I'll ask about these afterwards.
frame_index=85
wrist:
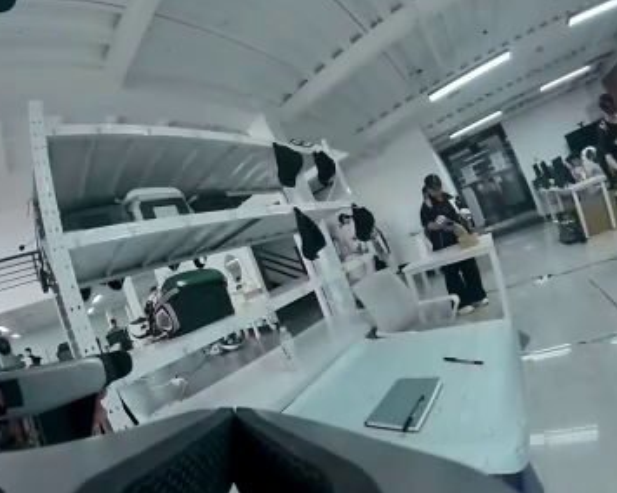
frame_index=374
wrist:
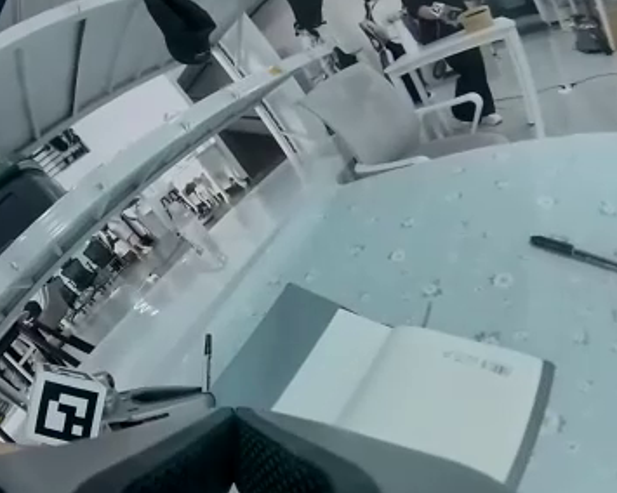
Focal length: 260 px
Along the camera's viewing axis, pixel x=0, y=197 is 1.1 ft out.
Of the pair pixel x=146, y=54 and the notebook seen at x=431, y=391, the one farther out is pixel x=146, y=54.
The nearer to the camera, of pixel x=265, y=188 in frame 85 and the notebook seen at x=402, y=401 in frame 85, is the notebook seen at x=402, y=401 in frame 85.
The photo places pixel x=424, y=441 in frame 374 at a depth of 0.6 ft.
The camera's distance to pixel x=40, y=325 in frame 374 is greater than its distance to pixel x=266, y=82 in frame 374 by 0.8 ft.
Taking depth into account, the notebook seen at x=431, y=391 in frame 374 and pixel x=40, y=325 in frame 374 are 6.3 ft apart.
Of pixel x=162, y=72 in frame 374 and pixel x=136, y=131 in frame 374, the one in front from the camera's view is pixel x=162, y=72 in frame 374.
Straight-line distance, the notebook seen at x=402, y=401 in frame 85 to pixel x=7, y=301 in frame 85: 22.4 ft.
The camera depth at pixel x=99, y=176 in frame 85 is 3.2 ft.
